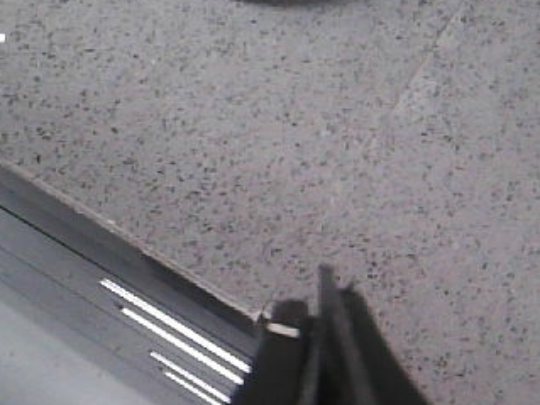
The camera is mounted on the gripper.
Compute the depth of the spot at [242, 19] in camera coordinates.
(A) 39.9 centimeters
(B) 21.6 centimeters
A
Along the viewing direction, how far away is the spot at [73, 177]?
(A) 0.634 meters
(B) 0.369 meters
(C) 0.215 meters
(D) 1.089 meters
B
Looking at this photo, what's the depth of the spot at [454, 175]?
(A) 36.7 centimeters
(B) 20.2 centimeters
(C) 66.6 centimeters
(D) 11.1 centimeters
A
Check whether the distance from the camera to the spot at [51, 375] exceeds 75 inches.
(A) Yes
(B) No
B
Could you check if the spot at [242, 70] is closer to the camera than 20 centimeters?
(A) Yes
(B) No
B
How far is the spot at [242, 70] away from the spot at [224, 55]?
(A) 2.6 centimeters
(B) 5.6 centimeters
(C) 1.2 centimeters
C
